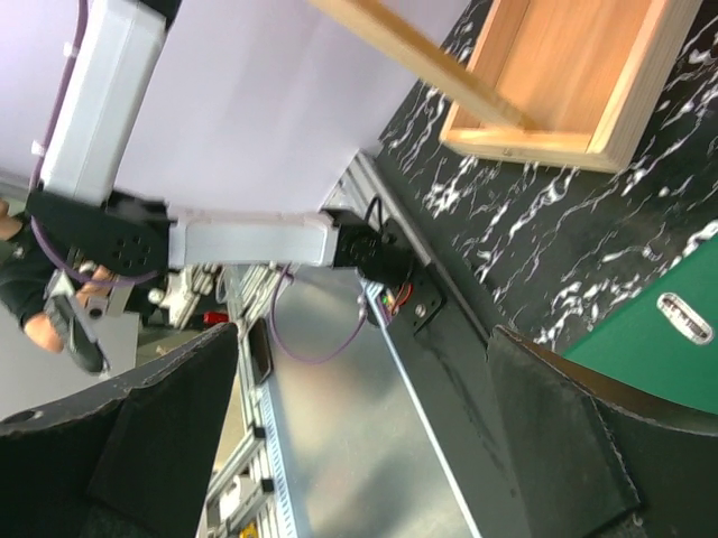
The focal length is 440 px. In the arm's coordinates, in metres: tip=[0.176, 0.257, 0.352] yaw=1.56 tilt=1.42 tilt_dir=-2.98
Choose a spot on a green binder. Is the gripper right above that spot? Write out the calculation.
Green binder: at (656, 346)
Where the gripper would land: (694, 420)
Offset right in the image ≈ 0.010 m (measured in the arm's xy plane; from this camera angle, the point appears left of the landing spot)
Offset up in the image ≈ 0.044 m
Image right, in the arm's axes = (cos(yaw), sin(yaw)) = (cos(1.56), sin(1.56)) = (0.011, 1.000)
Image up, in the arm's axes = (-sin(yaw), cos(yaw)) = (-1.000, 0.011)
Move = offset right × image right + offset up × image up = 0.010 × (0.011, 1.000) + 0.044 × (-1.000, 0.011) = (-0.044, 0.010) m
New position = tip + move = (0.176, 0.257) + (-0.044, 0.010) = (0.132, 0.267) m
Length of the move = √((-0.044)² + 0.010²) = 0.045 m
Lined up (within 0.02 m)? 0.045 ≥ 0.02, so no
